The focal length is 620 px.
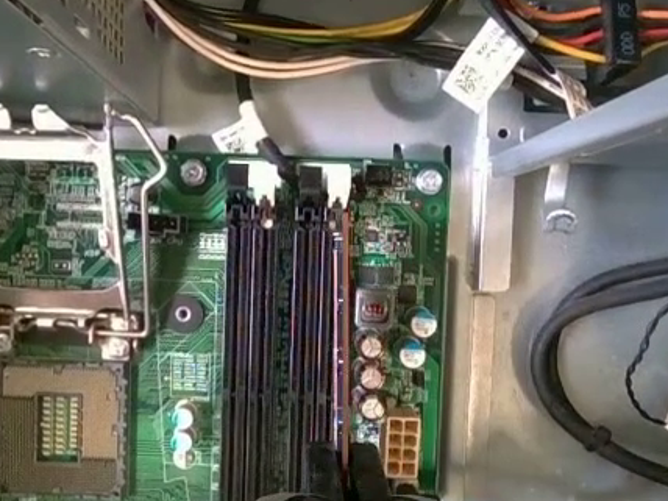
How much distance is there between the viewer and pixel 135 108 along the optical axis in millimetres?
170

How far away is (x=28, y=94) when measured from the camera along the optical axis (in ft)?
0.496

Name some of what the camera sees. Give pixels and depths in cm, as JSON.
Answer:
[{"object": "open processor socket", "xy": [60, 429], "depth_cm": 18.4}, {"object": "white latch", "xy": [339, 178], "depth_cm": 17.3}, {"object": "ram", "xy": [342, 341], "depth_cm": 17.6}]

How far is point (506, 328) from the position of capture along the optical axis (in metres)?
0.208

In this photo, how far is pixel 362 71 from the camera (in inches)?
7.88

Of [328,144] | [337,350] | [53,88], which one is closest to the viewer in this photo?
[53,88]

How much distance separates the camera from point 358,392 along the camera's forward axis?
181 mm

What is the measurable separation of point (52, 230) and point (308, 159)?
81 mm

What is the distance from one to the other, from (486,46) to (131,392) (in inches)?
5.61

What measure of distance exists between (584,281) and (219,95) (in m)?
0.134

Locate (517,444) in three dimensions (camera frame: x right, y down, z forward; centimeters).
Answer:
(6.2, 6.5, 20.8)

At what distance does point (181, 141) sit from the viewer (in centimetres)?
19.6

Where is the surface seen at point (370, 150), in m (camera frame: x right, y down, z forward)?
(0.012, -0.032, 0.200)

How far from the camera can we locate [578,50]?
0.547ft

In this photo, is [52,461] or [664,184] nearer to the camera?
[52,461]

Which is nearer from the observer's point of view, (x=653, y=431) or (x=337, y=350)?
(x=337, y=350)

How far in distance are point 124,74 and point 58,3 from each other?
4.3 cm

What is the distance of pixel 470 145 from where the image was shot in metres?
0.201
